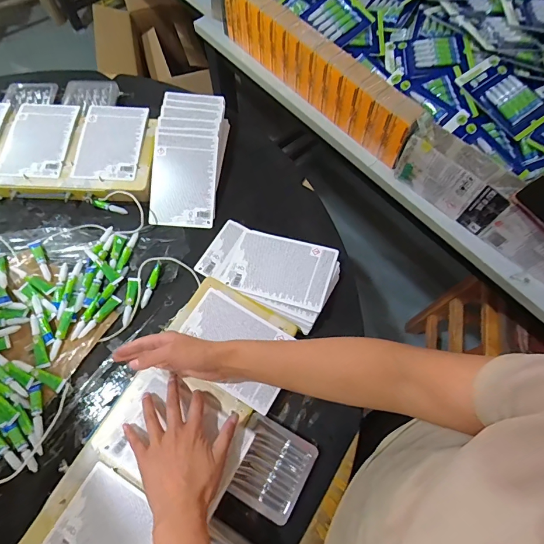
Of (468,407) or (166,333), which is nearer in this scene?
(468,407)

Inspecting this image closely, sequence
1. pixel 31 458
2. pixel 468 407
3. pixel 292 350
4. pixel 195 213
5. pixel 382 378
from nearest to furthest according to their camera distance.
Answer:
pixel 468 407
pixel 382 378
pixel 292 350
pixel 31 458
pixel 195 213

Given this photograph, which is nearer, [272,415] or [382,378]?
[382,378]

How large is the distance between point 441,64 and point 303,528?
855mm

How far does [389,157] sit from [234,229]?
12.44 inches

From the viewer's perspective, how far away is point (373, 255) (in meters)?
1.44

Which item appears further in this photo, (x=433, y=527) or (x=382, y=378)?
(x=382, y=378)

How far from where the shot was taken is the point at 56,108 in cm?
69.7

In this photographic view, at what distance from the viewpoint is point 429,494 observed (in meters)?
0.29

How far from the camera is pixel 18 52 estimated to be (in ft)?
6.58

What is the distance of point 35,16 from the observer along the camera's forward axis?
1968 millimetres

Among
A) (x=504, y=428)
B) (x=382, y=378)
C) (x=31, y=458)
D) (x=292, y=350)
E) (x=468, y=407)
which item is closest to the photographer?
(x=504, y=428)

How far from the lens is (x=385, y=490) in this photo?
40.2 centimetres

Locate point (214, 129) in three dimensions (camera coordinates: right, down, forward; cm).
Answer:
(-10.6, -26.3, 67.0)

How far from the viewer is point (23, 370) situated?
535 millimetres

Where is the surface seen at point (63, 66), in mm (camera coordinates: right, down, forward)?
(-1177, -1164, 2050)

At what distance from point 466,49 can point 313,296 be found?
23.84 inches

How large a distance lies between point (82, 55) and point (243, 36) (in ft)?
5.71

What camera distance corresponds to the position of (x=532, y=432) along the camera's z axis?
0.766ft

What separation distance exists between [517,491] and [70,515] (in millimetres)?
489

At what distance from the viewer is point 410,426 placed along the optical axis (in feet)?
1.44

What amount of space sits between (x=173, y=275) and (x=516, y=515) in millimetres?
528

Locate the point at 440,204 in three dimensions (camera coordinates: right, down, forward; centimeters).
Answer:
(30.2, -12.1, 65.0)
